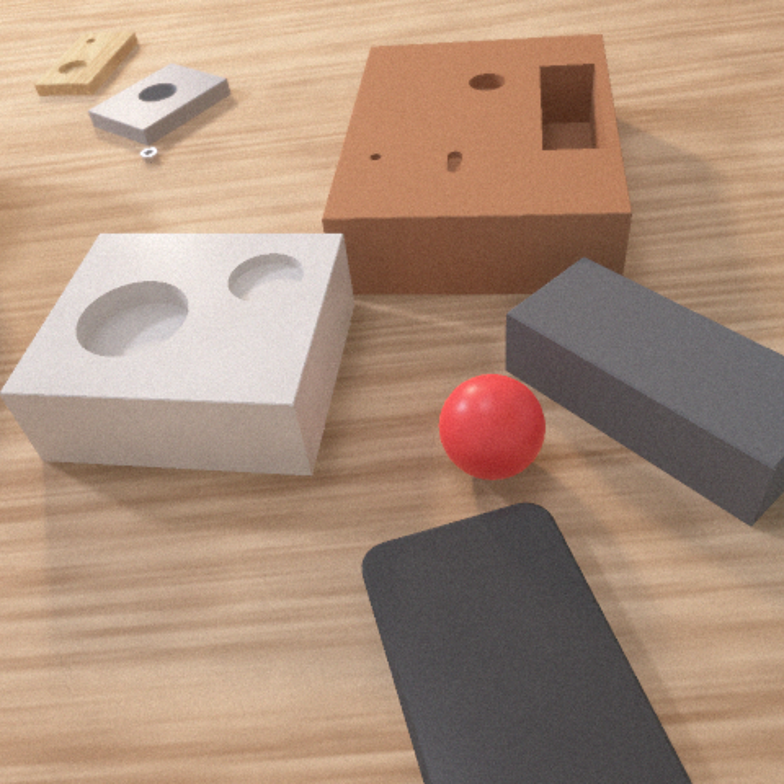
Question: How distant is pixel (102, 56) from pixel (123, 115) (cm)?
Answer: About 11.3 centimeters

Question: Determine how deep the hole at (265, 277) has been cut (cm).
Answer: About 0.6 centimeters

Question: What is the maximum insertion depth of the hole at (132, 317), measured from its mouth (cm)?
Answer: About 1.3 centimeters

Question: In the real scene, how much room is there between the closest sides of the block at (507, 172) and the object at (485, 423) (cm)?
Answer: About 8.2 centimeters

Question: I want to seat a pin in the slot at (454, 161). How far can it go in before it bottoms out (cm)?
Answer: About 0.3 centimeters

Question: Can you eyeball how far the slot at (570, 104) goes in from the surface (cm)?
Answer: About 3.5 centimeters

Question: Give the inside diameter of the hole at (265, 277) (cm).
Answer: About 3.3 centimeters

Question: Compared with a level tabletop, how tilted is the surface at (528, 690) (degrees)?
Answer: About 0°

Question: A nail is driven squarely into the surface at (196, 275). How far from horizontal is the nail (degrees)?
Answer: About 90°

